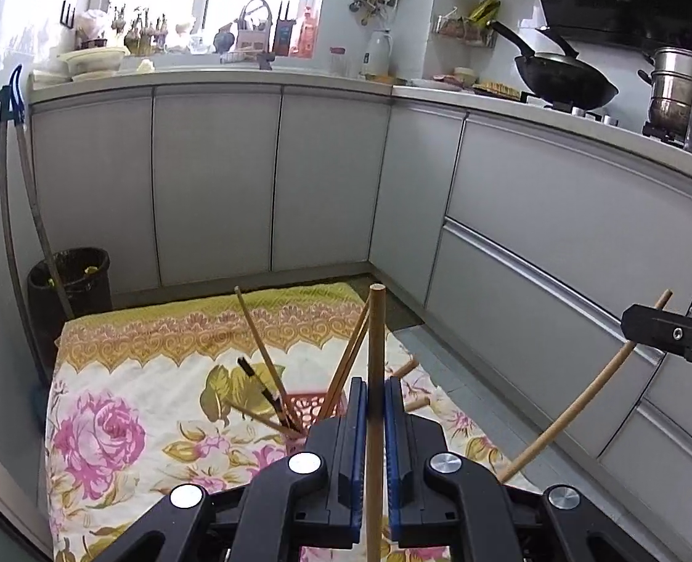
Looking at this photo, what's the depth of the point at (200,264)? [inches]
About 48.5 in.
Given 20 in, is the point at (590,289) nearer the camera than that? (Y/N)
N.
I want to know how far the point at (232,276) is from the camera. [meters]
About 1.313 m.
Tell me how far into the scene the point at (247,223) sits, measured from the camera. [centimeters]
About 124.6 cm.
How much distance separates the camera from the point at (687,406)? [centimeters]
About 47.8 cm.
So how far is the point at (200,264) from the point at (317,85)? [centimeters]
About 70.4 cm.
